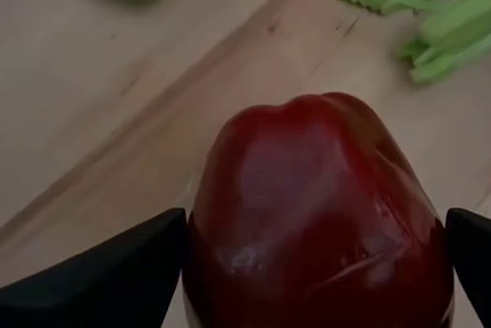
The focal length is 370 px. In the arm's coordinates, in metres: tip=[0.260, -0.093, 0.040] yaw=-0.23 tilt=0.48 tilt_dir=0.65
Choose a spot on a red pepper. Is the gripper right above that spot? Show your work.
Red pepper: at (319, 271)
Spot straight below the gripper: (322, 227)
Offset right in the picture: about -0.012 m
Offset up in the picture: about -0.005 m
Picture right, in the arm's axes = (cos(yaw), sin(yaw)) = (cos(-0.23), sin(-0.23)) = (0.974, -0.228)
Picture up, in the arm's axes = (-sin(yaw), cos(yaw)) = (0.228, 0.974)
Move = offset right * picture right + offset up * picture up = -0.012 * (0.974, -0.228) + (-0.005) * (0.228, 0.974) = (-0.013, -0.002) m
Goal = tip + move = (0.260, -0.093) + (-0.013, -0.002) = (0.247, -0.095) m
Distance to move = sqrt((-0.013)^2 + (-0.002)^2) = 0.013 m
Lined up (within 0.02 m)? 0.013 < 0.02, so yes
